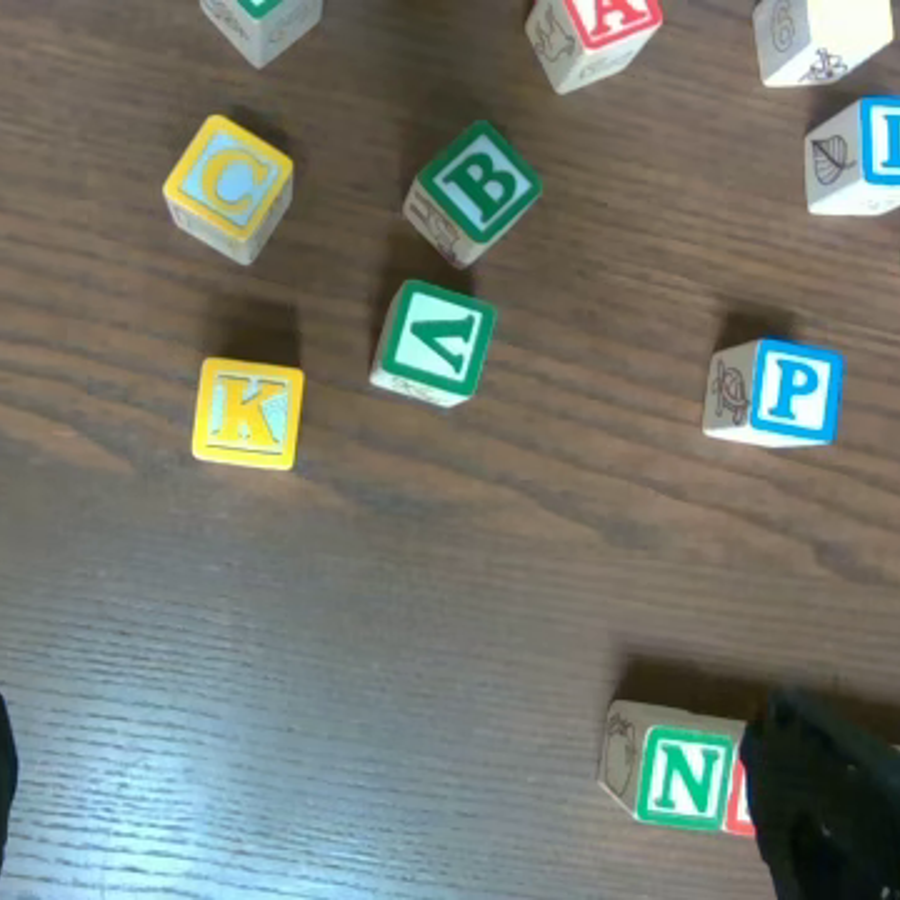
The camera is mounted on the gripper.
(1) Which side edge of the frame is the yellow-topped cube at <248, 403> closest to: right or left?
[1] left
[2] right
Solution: 1
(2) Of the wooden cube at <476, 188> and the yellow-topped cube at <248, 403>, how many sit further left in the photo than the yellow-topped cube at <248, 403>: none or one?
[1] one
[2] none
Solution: 2
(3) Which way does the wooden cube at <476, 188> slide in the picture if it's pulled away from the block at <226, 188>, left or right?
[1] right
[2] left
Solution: 1
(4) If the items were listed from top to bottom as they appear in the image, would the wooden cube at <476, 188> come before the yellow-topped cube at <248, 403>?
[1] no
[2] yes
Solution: 2
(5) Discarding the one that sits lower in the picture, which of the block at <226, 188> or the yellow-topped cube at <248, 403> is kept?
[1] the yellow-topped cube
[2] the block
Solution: 2
